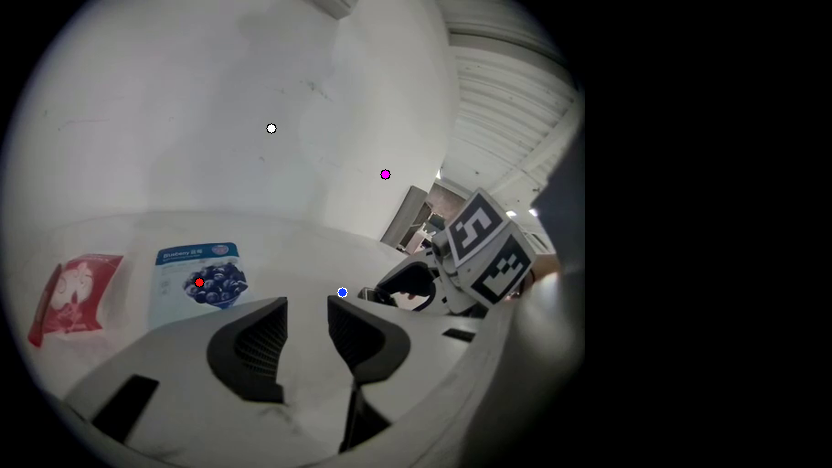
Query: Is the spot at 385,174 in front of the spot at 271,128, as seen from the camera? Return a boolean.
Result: False
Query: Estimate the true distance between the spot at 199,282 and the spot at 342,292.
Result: About 7.8 inches
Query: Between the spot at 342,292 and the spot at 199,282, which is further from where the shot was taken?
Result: The spot at 342,292
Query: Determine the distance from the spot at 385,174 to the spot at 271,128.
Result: About 20.1 inches
